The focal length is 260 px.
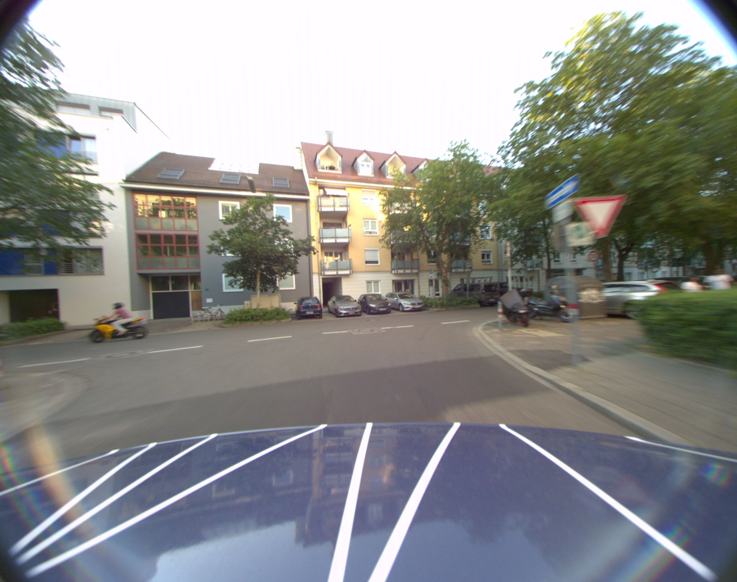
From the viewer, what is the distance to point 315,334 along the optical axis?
1067 cm

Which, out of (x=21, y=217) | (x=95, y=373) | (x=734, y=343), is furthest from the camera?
(x=21, y=217)

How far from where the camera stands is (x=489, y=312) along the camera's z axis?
1702 centimetres

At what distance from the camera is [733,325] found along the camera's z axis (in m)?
3.80

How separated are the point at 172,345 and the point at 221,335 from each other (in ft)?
6.73

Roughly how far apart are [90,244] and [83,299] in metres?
3.87

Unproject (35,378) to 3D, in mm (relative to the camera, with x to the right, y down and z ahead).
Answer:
(-8578, 2158, 6639)

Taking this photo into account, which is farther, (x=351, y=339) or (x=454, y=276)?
(x=454, y=276)

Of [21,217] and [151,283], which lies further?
[151,283]

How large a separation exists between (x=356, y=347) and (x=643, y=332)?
6.64 metres

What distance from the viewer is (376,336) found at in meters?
9.28

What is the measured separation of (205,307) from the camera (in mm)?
20266

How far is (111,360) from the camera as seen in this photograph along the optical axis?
8.08m

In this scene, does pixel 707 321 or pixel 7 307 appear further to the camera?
pixel 7 307

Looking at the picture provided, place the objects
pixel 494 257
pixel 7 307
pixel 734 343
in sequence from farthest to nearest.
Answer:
pixel 494 257, pixel 7 307, pixel 734 343

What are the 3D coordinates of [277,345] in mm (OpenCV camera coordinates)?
(-3140, 1754, 8786)

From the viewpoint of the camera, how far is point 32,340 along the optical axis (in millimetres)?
13416

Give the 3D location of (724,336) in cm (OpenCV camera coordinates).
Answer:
(534, 64, 389)

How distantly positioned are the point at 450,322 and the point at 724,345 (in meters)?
9.08

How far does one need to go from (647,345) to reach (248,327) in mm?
16256

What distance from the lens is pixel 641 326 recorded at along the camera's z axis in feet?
17.0

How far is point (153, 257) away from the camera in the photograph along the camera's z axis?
21.8 meters

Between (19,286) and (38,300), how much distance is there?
138 cm
